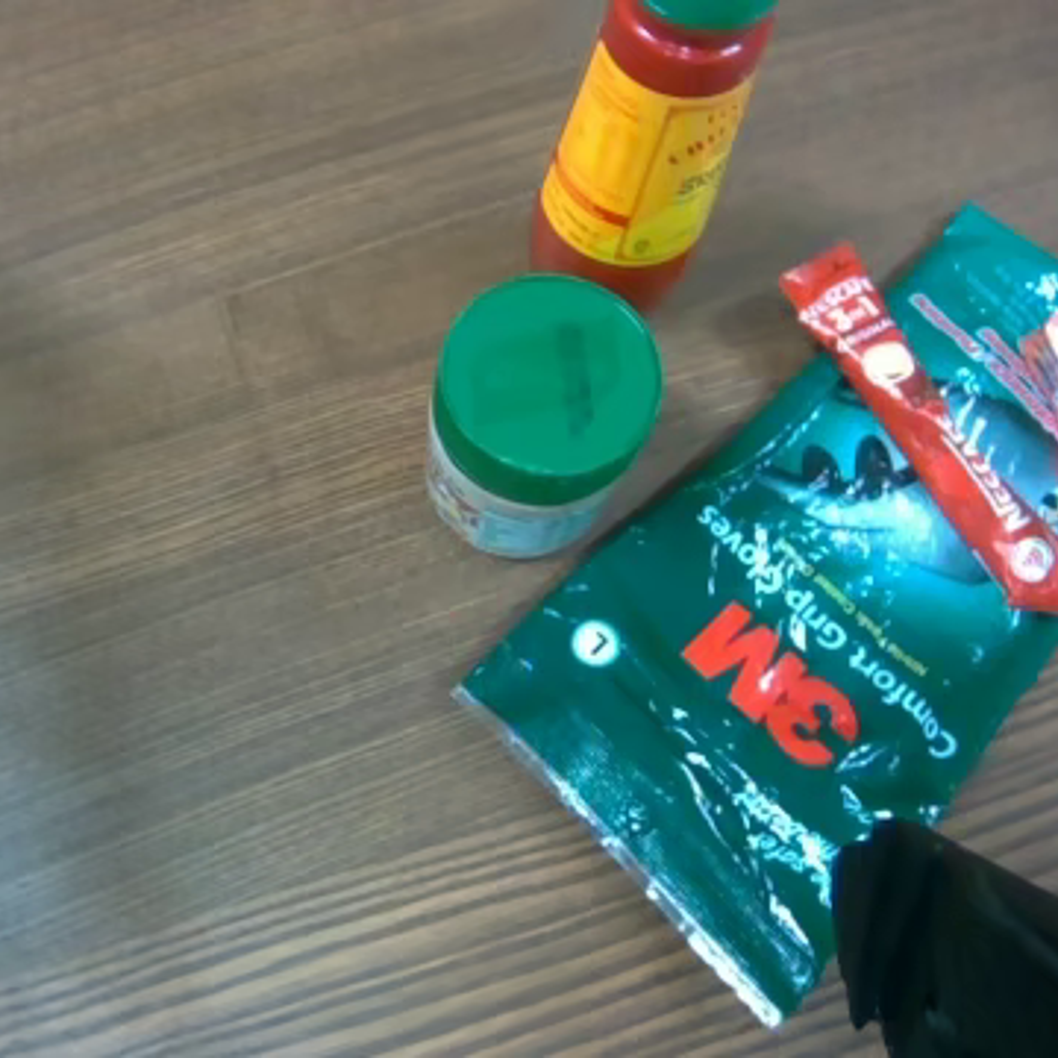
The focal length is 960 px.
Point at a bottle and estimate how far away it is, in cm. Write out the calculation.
Position in the image: (642, 160)
Edges: (575, 105), (724, 161)
Apparent size = √((724 − 575)² + (161 − 105)²) = 159 px
True size ≈ 4.9 cm
Depth = focal length × true size / apparent size = 960 × 4.9 / 159 = 29.6 cm
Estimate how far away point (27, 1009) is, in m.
0.30
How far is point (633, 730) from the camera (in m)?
0.31
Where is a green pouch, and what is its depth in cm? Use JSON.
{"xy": [750, 689], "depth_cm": 31.6}
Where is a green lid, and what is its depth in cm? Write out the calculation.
Position in the image: (551, 380)
Edges: (524, 503), (572, 279)
Apparent size = √((572 − 524)² + (503 − 279)²) = 229 px
True size ≈ 6.9 cm
Depth = focal length × true size / apparent size = 960 × 6.9 / 229 = 28.9 cm
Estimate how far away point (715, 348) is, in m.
0.37
